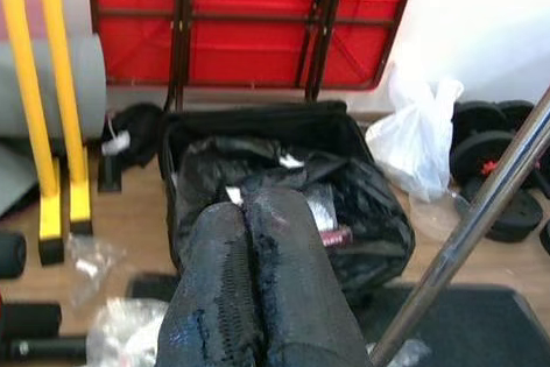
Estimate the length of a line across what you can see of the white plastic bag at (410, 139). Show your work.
Actual size ~ 31.0 cm
Opposite edges: (400, 186), (424, 82)
Size in the image = sqrt((424 - 400)**2 + (186 - 82)**2) = 107 px
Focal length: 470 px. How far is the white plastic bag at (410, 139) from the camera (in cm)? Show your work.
Distance from the camera = focal length * actual size / size in the image = 470 * 31.0 / 107 = 136.2 cm
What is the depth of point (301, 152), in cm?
116.5
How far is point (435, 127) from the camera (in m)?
1.313
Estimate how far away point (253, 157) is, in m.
1.102
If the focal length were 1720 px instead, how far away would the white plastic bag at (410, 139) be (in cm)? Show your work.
Distance from the camera = focal length * actual size / size in the image = 1720 * 31.0 / 107 = 498.3 cm
